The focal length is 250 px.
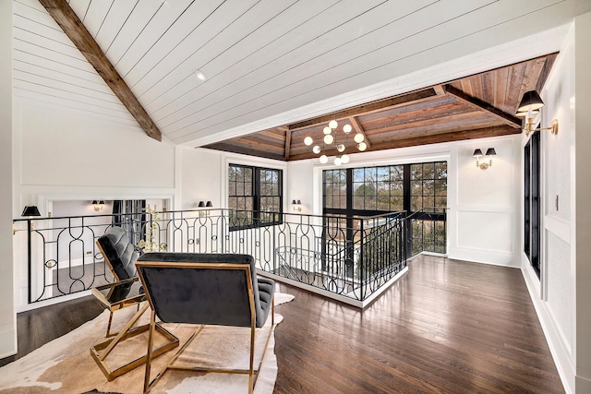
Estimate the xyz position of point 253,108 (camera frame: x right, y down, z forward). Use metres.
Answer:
(-0.54, -1.14, 3.15)

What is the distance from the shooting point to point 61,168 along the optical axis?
3602 mm

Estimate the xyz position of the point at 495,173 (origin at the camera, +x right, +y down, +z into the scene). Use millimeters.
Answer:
(3684, -442, 4520)

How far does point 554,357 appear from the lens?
1940mm

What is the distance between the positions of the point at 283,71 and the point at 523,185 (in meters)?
4.39

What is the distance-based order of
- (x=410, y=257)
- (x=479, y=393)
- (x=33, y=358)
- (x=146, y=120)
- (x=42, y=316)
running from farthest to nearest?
(x=410, y=257) > (x=146, y=120) > (x=42, y=316) > (x=33, y=358) > (x=479, y=393)

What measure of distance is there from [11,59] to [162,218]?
3.31 metres

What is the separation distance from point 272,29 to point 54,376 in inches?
121

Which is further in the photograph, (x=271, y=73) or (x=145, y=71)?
(x=145, y=71)

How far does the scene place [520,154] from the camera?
14.0 feet

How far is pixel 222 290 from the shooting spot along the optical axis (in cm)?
158

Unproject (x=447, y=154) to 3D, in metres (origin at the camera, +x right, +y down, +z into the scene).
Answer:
(3.09, -0.86, 4.98)

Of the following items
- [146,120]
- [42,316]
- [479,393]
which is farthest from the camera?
[146,120]

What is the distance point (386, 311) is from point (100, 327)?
2989mm

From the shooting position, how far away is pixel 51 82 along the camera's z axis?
10.4 ft

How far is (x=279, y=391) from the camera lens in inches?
63.8

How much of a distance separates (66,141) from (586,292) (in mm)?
5786

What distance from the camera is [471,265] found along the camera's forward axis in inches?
176

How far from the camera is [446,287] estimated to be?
11.3 feet

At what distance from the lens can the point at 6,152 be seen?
2.02 meters

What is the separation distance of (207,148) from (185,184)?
97 centimetres

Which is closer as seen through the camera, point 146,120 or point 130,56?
point 130,56
